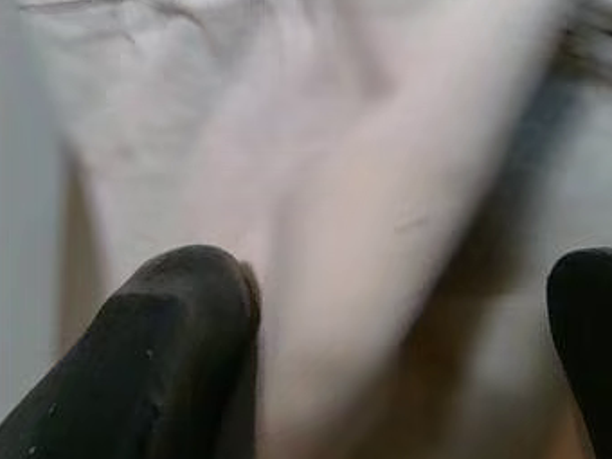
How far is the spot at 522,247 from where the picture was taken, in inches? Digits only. 4.1
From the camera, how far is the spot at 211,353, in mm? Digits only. 78
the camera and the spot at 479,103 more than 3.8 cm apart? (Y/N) Y
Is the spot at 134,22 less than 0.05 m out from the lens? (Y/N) N
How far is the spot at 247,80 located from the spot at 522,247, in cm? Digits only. 4.9
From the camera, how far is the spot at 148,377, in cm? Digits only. 6.8
